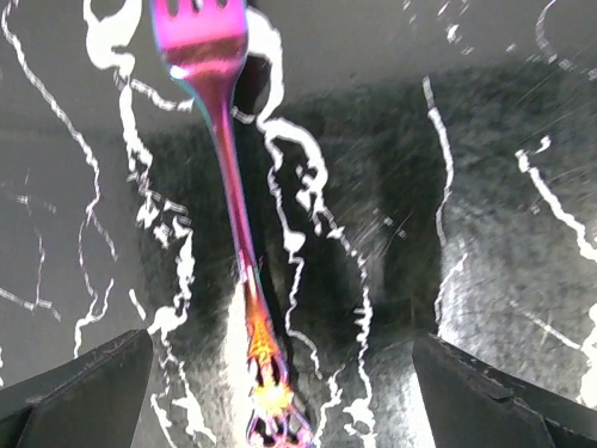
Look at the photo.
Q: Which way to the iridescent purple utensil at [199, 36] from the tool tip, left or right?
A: Left
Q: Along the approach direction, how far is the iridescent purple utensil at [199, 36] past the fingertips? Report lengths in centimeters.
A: About 5.6 cm
